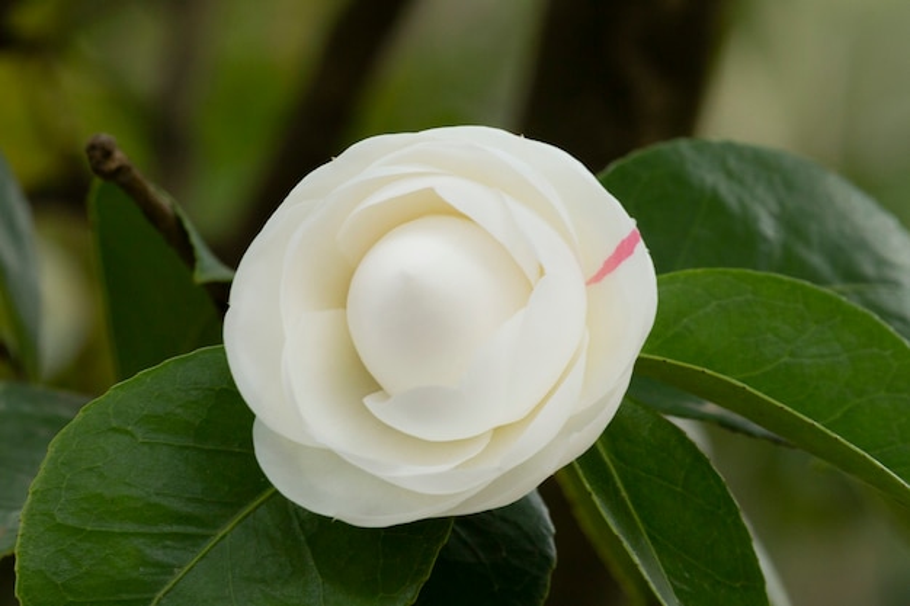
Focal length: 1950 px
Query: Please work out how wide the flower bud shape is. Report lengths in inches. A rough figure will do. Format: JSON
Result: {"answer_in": 3}
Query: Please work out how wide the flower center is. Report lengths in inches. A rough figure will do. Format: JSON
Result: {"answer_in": 1}
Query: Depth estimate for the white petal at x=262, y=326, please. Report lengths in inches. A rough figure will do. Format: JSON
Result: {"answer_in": 13}
